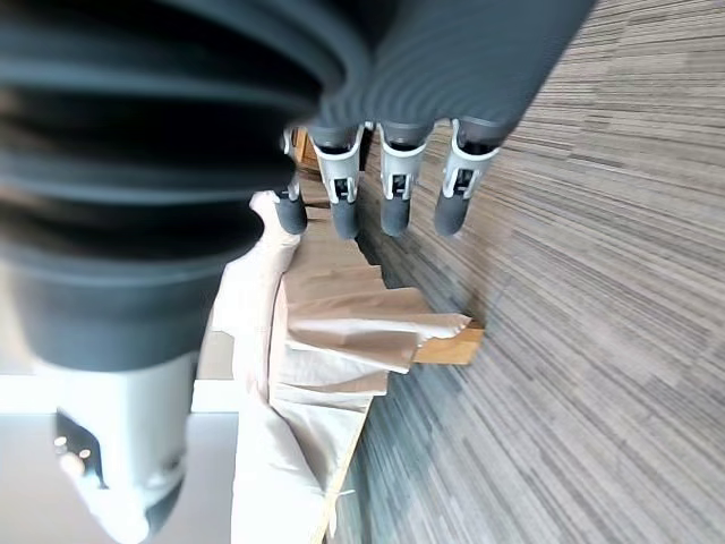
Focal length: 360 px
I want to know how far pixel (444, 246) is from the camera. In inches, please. about 43.7 inches
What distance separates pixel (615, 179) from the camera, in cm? about 66.0 centimeters
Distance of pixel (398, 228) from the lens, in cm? about 18.4 centimeters
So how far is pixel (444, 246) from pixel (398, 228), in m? about 0.974 meters
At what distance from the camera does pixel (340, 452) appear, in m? about 0.996 meters
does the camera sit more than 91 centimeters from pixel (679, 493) nope
